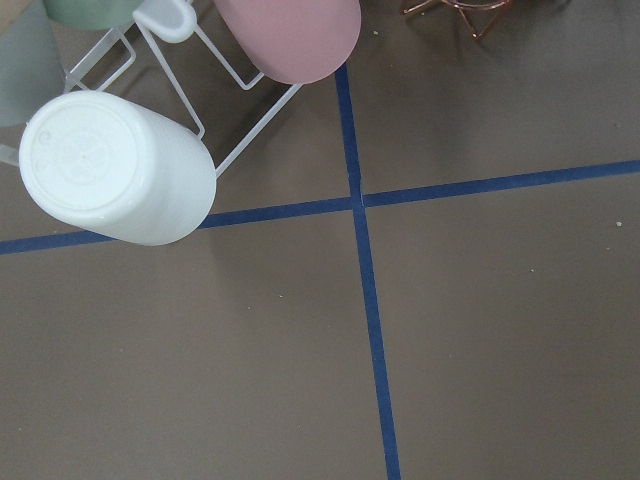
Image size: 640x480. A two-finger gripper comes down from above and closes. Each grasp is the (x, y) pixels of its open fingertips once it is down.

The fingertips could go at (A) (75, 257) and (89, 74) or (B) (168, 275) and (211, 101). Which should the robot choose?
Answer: A

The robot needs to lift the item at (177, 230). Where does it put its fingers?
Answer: [[94, 251], [156, 90]]

